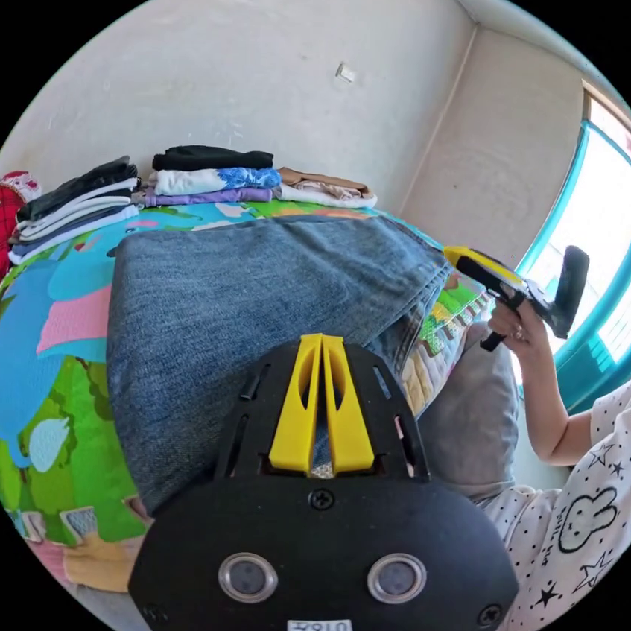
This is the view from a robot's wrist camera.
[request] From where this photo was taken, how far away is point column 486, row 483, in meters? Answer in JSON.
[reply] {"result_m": 0.280}
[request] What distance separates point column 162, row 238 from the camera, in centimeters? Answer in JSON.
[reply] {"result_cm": 27.8}
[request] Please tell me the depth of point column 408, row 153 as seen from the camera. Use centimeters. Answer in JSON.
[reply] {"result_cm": 149.1}
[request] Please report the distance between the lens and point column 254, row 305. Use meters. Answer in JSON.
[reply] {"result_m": 0.257}
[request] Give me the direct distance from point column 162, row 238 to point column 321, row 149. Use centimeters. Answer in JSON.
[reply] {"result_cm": 130.0}
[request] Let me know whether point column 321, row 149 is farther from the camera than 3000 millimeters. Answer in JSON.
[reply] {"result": false}
